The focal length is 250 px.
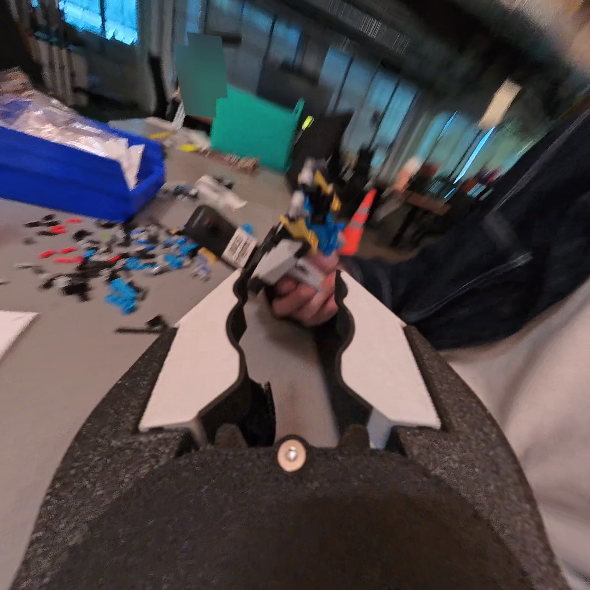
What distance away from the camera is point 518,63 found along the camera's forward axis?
3629 millimetres

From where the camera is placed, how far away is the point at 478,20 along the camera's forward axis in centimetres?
327.2

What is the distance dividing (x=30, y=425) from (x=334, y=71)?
20.181 ft

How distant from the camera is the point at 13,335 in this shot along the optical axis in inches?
8.27

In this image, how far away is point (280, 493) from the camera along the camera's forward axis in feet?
0.151

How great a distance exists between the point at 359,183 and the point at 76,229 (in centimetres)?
385.6

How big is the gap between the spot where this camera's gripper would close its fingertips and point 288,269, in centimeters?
3.5

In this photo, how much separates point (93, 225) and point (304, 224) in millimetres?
397

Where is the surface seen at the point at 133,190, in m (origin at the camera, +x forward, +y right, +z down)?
(0.407, -0.266, -0.172)

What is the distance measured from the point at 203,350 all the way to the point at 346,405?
0.048 meters

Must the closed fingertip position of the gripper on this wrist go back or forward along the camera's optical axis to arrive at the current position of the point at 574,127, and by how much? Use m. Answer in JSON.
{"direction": "forward", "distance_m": 0.099}

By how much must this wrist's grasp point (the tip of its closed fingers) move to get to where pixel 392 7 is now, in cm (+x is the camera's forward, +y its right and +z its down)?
(339.1, 139.7, -409.7)

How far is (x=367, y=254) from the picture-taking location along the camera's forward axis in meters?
2.743

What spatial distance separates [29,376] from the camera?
0.193m

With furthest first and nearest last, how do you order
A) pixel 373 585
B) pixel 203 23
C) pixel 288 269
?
pixel 203 23 > pixel 288 269 > pixel 373 585

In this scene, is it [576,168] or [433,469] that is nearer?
[433,469]

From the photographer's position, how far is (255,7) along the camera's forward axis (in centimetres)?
447.1

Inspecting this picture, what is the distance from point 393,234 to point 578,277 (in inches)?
150.81

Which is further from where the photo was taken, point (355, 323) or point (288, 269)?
point (288, 269)

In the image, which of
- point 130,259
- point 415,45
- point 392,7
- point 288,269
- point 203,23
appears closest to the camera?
point 288,269

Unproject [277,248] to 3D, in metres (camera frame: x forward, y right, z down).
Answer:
(0.186, -0.013, -0.035)

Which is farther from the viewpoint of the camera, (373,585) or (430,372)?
(430,372)

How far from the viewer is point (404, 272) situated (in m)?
0.375

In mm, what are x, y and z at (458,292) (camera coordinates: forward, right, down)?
(289, 191, -3)

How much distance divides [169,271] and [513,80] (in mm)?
6061

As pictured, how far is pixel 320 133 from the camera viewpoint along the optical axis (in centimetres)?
103.0

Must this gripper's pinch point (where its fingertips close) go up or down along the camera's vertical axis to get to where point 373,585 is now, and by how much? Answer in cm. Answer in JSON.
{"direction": "down", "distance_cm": 5.8}
